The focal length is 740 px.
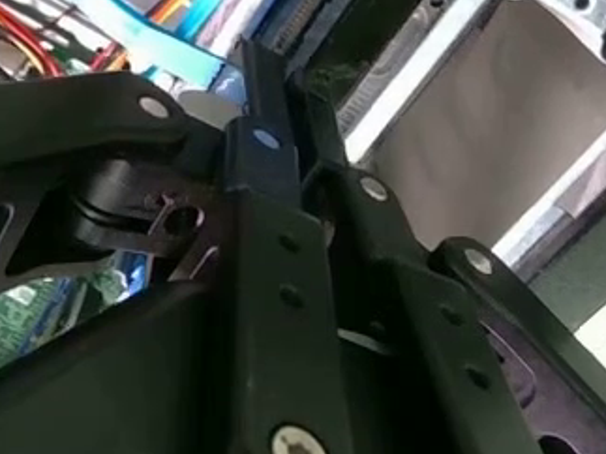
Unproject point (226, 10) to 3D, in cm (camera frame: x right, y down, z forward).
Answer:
(-1.9, -5.4, 18.1)

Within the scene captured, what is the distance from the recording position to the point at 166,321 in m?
0.082

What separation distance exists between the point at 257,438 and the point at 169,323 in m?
0.020

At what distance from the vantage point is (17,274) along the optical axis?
10.4cm

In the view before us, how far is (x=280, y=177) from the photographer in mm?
114

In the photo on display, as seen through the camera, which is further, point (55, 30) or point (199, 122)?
point (55, 30)

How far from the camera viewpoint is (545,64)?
233mm

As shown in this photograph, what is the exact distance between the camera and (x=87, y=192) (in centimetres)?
10.4

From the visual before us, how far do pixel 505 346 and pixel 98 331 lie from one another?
6.0 centimetres

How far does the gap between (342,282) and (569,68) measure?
133mm

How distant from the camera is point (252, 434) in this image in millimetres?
66

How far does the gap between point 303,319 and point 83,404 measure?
0.084 feet

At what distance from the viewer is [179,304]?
0.279ft

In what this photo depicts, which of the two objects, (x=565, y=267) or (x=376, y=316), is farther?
(x=565, y=267)

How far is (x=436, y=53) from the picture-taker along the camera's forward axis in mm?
165

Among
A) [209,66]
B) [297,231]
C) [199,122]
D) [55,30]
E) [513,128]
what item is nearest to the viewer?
[297,231]

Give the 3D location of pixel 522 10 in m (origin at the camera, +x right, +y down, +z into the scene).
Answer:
(0.079, -0.078, 0.270)

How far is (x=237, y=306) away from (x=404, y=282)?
0.092 feet

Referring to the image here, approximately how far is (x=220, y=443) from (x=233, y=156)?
55mm

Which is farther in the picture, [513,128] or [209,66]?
[513,128]

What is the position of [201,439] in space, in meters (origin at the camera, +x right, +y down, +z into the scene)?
(-0.010, 0.020, 0.071)

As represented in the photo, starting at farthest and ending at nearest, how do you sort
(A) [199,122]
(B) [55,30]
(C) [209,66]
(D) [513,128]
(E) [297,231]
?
1. (B) [55,30]
2. (D) [513,128]
3. (C) [209,66]
4. (A) [199,122]
5. (E) [297,231]

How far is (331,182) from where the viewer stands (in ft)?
0.408
